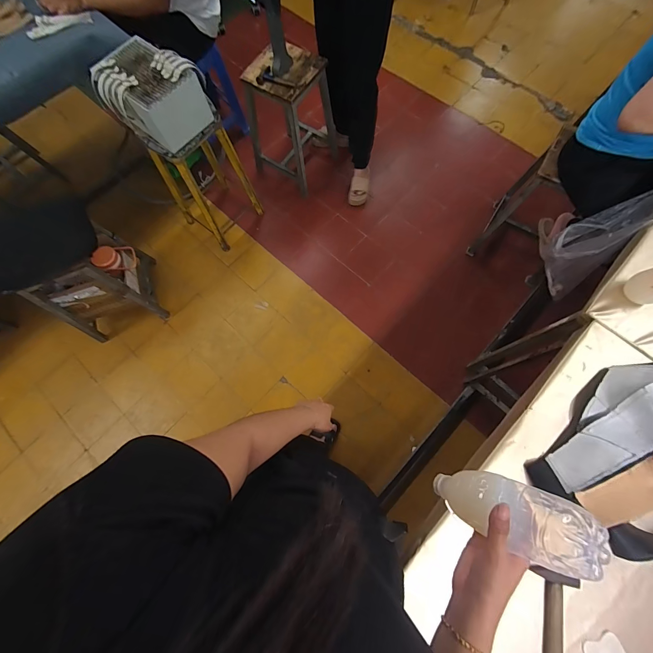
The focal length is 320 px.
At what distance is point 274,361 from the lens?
1.448m

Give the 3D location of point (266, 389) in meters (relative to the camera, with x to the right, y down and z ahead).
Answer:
(-0.269, 0.281, 1.411)

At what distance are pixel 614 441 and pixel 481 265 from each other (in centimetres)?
104.2

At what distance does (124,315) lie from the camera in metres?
1.423

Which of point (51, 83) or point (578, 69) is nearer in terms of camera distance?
point (51, 83)

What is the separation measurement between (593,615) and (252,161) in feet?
6.642

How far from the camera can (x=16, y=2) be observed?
40.11 inches

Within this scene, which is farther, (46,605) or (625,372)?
(625,372)

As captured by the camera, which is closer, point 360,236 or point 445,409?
point 445,409

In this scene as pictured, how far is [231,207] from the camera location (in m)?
1.748

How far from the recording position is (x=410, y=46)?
190.1cm

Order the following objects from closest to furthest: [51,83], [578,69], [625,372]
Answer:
[625,372] < [51,83] < [578,69]

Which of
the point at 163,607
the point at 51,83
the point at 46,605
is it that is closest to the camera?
the point at 46,605

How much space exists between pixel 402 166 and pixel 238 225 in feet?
3.126

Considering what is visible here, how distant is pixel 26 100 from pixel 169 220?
26.44 inches

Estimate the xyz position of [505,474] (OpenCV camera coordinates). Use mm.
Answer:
(351, 289, 619)

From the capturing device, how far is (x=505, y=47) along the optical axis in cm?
191.4

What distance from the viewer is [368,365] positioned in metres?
1.387

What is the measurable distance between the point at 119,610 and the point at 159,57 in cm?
136.4

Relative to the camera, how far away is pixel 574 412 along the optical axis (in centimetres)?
64.1

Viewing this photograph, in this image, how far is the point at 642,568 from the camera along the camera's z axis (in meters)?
0.561

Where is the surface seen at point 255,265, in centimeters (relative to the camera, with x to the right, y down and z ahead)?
(-35.2, -30.3, 156.7)

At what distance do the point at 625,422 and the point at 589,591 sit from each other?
0.300 m
